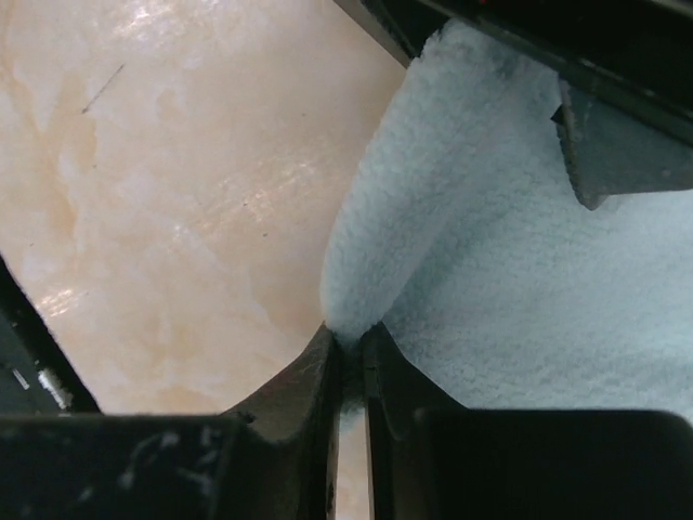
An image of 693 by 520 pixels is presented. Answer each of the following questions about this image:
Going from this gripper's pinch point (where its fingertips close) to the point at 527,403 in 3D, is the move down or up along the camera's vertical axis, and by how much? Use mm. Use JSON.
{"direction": "down", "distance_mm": 25}

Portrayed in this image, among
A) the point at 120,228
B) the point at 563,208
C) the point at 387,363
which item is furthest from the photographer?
the point at 120,228

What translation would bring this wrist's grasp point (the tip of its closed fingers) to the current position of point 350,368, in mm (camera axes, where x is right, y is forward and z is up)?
(-2, -11, -11)

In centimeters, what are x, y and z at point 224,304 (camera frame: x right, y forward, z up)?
(-4.0, 15.8, -1.5)

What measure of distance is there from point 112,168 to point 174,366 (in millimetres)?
69

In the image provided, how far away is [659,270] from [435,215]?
72 mm

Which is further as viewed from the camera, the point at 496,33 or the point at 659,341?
the point at 659,341

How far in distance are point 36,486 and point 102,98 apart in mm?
141

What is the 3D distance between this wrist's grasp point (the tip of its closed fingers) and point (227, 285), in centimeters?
4.5

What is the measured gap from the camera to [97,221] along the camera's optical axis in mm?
154

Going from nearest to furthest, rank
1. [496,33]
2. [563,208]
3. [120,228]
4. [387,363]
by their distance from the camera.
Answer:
1. [496,33]
2. [387,363]
3. [563,208]
4. [120,228]

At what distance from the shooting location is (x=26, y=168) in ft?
0.50

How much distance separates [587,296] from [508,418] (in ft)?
0.41

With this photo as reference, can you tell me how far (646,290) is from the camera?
138mm

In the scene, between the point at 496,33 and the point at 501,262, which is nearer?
the point at 496,33

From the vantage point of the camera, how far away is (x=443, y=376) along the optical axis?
0.15m

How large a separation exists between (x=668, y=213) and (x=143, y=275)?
16.4 centimetres

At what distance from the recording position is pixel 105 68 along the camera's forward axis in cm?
14.3

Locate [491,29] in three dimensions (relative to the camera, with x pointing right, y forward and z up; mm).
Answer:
(17, 53, 27)

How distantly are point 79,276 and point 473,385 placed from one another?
135 mm

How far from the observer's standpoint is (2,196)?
155 mm

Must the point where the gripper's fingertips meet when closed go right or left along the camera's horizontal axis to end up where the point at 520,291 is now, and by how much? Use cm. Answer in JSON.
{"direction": "right", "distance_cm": 5.1}

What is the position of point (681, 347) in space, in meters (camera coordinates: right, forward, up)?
(0.105, 0.141, -0.027)

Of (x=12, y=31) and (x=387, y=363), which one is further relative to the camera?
(x=12, y=31)

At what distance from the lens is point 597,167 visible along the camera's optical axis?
0.242 ft

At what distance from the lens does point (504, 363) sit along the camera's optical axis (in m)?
0.15

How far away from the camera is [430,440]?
0.04 meters
